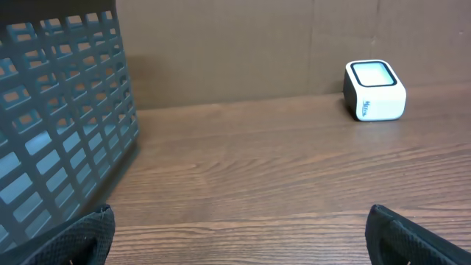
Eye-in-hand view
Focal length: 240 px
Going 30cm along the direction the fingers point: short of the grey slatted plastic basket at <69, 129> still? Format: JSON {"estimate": false}
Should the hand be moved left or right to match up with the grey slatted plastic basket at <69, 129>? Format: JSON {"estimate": "left"}
